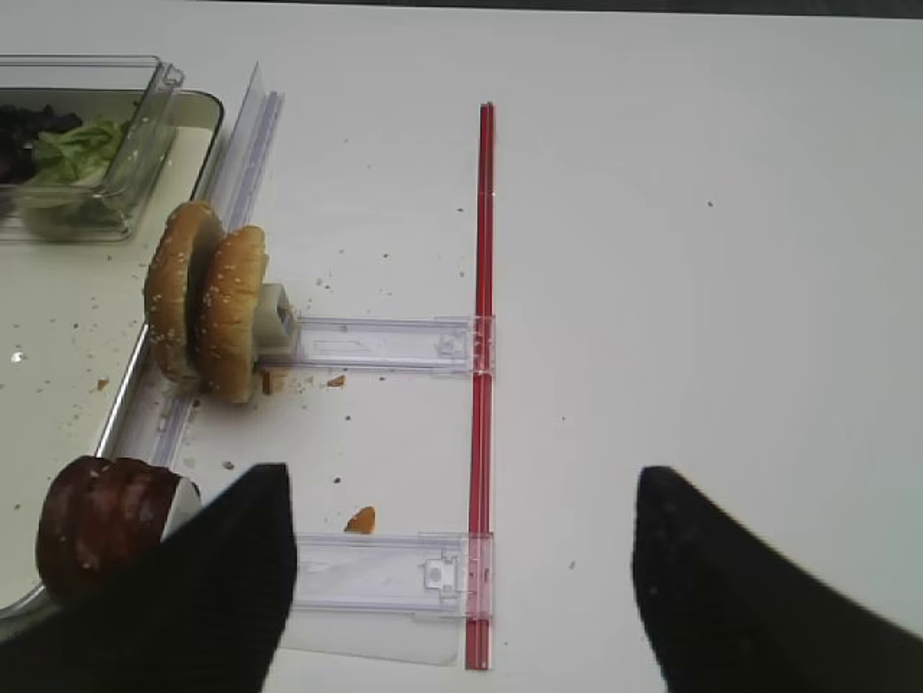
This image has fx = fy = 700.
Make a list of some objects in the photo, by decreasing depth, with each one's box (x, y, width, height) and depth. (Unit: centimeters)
clear plastic rail: [208, 65, 76, 166], 48.4 cm
green lettuce: [17, 120, 110, 118], 47.4 cm
clear plastic container: [0, 56, 183, 185], 46.0 cm
white tray: [0, 92, 224, 517], 41.4 cm
clear plastic rail: [258, 318, 235, 57], 41.2 cm
sesame burger bun: [144, 201, 80, 187], 33.7 cm
sesame burger bun: [196, 225, 72, 178], 33.7 cm
clear plastic rail: [293, 534, 200, 85], 33.2 cm
red strip: [466, 103, 29, 567], 31.7 cm
dark brown bread roll: [36, 456, 146, 146], 28.2 cm

